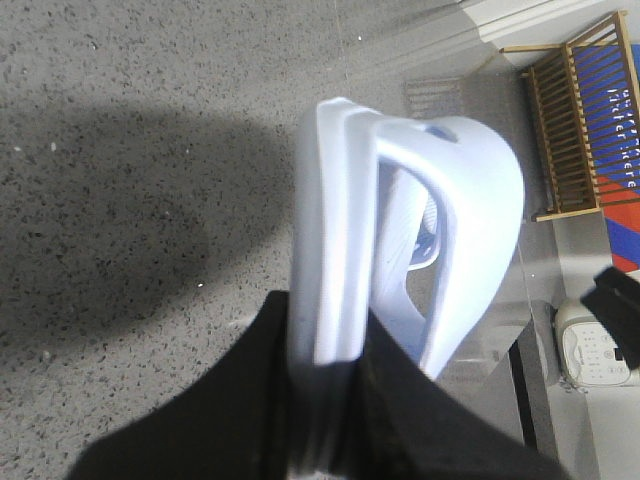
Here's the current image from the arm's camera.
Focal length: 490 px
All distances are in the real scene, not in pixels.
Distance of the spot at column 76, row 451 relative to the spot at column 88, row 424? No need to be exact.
1 cm.
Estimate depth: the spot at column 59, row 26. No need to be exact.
23 cm.
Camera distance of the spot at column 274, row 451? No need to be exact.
8 cm.
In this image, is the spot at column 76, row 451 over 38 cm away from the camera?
No.
